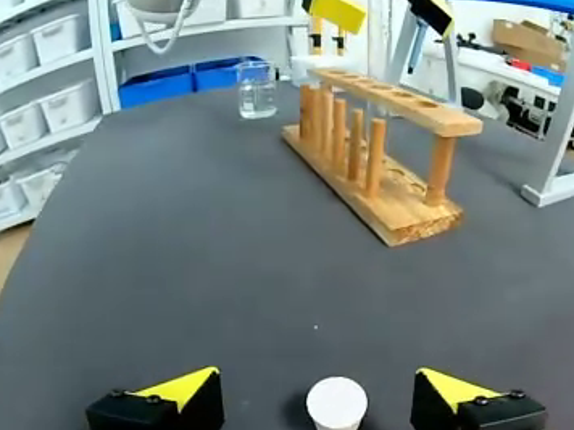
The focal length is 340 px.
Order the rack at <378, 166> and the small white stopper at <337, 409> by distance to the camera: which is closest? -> small white stopper
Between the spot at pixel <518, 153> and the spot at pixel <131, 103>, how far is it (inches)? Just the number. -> 71.5
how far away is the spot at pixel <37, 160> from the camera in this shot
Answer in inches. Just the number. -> 72.9
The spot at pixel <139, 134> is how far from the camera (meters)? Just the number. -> 0.503
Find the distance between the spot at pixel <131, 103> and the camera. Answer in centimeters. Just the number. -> 166.5
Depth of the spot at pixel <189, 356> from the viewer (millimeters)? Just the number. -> 156
